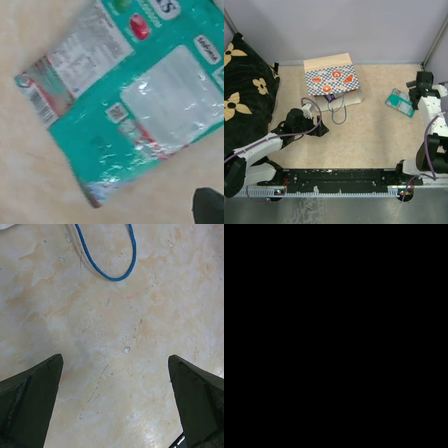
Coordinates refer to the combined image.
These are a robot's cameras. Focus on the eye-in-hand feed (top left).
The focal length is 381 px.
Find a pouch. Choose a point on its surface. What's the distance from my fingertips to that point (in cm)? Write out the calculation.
Where the fingertips would meet: at (86, 195), depth: about 14.9 cm
Pouch: at (149, 73), depth: about 26.7 cm
Ahead = object depth - fingertip depth = 26.7 - 14.9 = 11.8 cm
Right of the fingertips: about 4.2 cm
Down from the fingertips: about -7.0 cm
Total distance = sqrt(ahead^2 + right^2 + down^2) = sqrt(11.8^2 + 4.2^2 + (-7.0)^2) = 14.3 cm
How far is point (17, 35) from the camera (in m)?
0.338
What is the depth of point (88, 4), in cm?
29.5
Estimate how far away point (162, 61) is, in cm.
26.2
